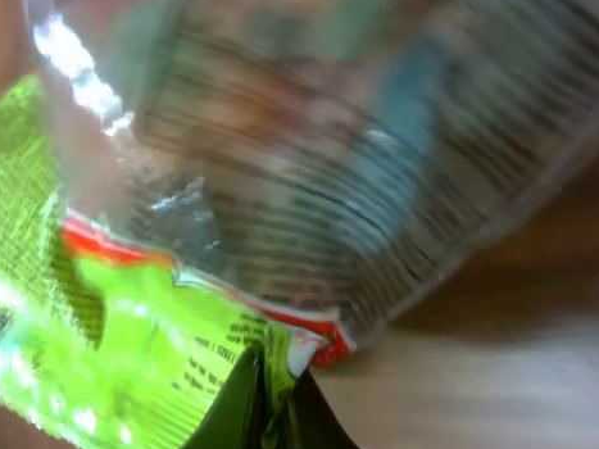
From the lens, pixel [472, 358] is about 92 millimeters away.
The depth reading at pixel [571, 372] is 83 millimeters.
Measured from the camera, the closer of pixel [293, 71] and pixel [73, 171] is pixel [293, 71].
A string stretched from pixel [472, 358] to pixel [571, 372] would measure 17 millimeters.
